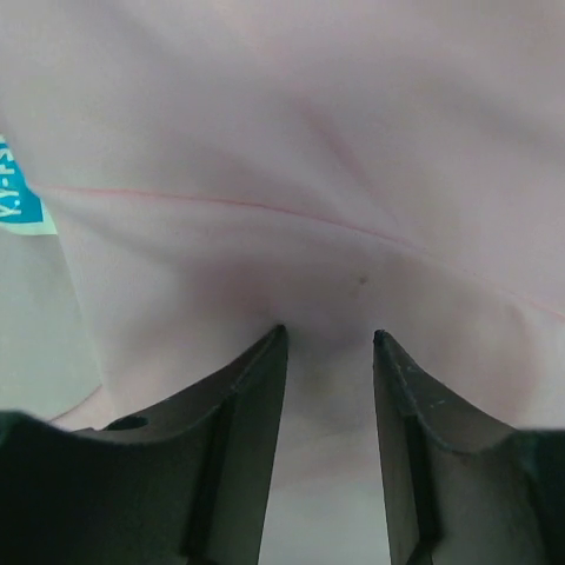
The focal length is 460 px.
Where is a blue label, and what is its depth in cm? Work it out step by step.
Pixel: (7, 199)
Edges: (10, 150), (10, 223)
Apparent size = 223 − 150 = 73 px
True size ≈ 1.9 cm
Depth = focal length × true size ÷ apparent size = 460 × 1.9 ÷ 73 = 12.0 cm
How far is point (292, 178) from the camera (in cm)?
13.4
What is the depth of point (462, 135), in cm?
14.0
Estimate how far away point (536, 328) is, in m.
0.175
